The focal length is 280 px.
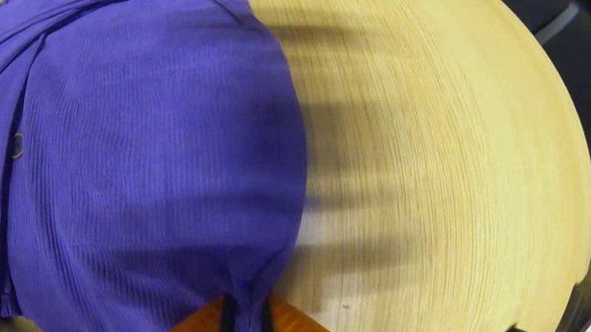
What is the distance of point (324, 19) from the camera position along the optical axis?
6.94 inches

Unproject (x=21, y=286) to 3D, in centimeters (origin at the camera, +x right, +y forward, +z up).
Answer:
(-16.9, 9.0, -8.3)

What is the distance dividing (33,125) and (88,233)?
0.093 metres

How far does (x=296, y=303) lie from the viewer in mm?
127

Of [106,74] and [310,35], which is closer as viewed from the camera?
[106,74]

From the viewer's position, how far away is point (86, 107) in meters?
0.125

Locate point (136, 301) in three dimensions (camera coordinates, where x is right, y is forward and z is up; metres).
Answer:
(-0.076, 0.104, -0.076)

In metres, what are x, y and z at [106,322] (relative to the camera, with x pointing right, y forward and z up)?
(-0.098, 0.100, -0.095)

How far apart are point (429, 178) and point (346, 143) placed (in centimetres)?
5.7

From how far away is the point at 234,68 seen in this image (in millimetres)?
143

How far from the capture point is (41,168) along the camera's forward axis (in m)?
0.111

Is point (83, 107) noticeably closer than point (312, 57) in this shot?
Yes

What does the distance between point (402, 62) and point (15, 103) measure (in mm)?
275

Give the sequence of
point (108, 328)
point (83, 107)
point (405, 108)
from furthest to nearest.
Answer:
point (405, 108) > point (83, 107) > point (108, 328)

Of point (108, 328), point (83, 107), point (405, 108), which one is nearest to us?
point (108, 328)

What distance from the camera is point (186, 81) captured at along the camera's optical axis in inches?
5.43

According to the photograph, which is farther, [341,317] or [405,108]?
[405,108]

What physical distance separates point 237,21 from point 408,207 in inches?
6.46

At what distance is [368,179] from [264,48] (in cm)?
10.4

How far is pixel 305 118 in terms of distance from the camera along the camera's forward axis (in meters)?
0.151

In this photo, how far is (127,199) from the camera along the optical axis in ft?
0.385

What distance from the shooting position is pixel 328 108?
15.5 centimetres

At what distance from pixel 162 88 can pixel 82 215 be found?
0.091m
